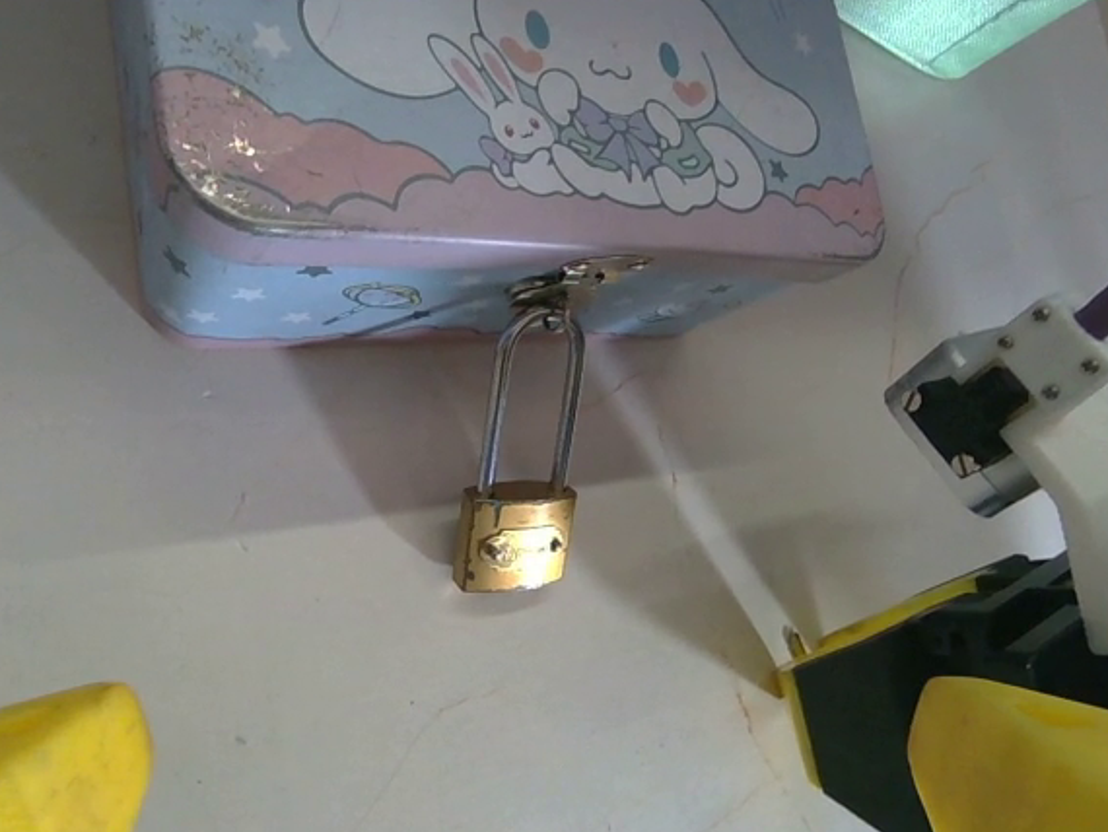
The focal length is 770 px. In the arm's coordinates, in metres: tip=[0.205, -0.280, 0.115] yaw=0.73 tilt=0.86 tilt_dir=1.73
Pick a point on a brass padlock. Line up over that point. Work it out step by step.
Brass padlock: pixel (512, 539)
Going straight down, the gripper lands at: (298, 678)
Offset right in the picture ≈ 0.047 m
Offset up in the picture ≈ 0.033 m
Picture right, in the arm's axes = (cos(yaw), sin(yaw)) = (cos(0.73), sin(0.73)) = (0.745, 0.667)
Picture up, in the arm's axes = (-sin(yaw), cos(yaw)) = (-0.667, 0.745)
Move = offset right × picture right + offset up × picture up = 0.047 × (0.745, 0.667) + 0.033 × (-0.667, 0.745) = (0.013, 0.056) m
New position = tip + move = (0.205, -0.280) + (0.013, 0.056) = (0.218, -0.224) m
Distance to move = √(0.013² + 0.056²) = 0.057 m
Lined up before the move (within 0.02 m)? 0.057 ≥ 0.02, so no
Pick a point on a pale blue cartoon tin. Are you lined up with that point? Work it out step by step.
Pale blue cartoon tin: pixel (366, 150)
Going straight down, the gripper lands at: (298, 678)
Offset right in the picture ≈ -0.016 m, after correcting for the viewing angle (in raw pixels, the point is right of the landing spot)
Offset up in the picture ≈ 0.089 m
Picture right, in the arm's axes = (cos(yaw), sin(yaw)) = (cos(0.73), sin(0.73)) = (0.745, 0.667)
Picture up, in the arm's axes = (-sin(yaw), cos(yaw)) = (-0.667, 0.745)
Move = offset right × picture right + offset up × picture up = -0.016 × (0.745, 0.667) + 0.089 × (-0.667, 0.745) = (-0.071, 0.056) m
New position = tip + move = (0.205, -0.280) + (-0.071, 0.056) = (0.134, -0.224) m
Distance to move = √((-0.071)² + 0.056²) = 0.090 m
Lined up (within 0.02 m)? 0.090 ≥ 0.02, so no
